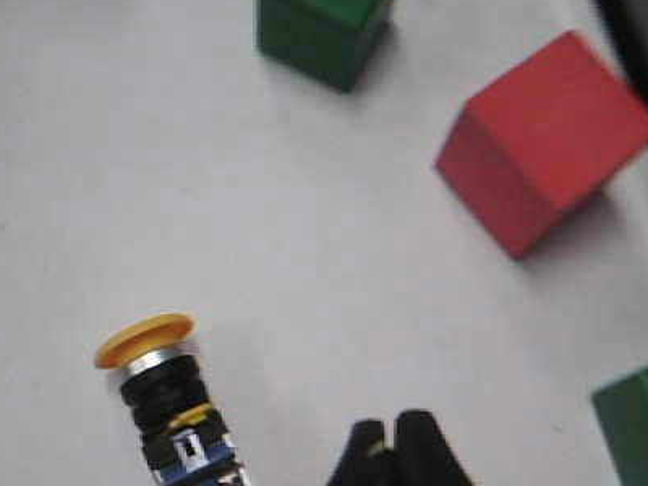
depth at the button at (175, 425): 0.280 metres
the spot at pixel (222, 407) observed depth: 0.319 metres
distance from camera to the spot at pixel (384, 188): 0.354 metres
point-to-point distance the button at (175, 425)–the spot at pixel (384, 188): 0.138 metres
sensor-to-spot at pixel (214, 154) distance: 0.352 metres
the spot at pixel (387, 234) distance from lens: 0.347 metres
